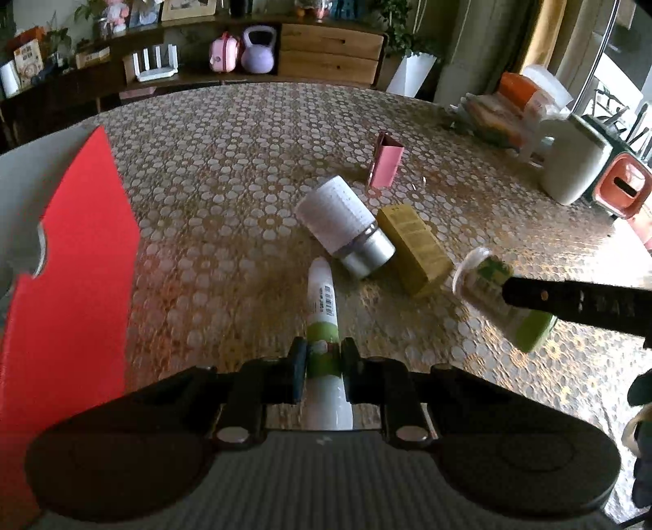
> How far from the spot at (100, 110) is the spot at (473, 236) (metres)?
2.00 m.
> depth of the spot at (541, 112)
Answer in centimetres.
37 cm.
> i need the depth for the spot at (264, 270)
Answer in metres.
0.23 m.
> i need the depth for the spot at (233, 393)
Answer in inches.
3 in.
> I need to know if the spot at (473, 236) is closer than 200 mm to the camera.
Nope.
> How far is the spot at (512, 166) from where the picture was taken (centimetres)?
41 cm.
